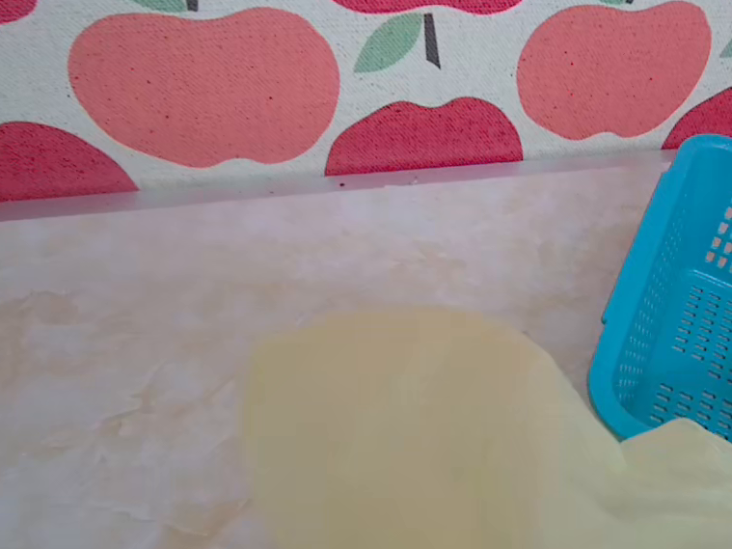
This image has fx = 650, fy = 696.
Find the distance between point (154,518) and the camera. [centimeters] approx. 41.6 cm
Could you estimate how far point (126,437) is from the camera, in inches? approx. 17.7 in
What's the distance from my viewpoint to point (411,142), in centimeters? approx. 60.0 cm
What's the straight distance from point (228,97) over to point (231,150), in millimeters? approx. 46 mm
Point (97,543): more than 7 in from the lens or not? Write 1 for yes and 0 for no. 1
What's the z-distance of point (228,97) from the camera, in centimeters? approx. 56.0 cm
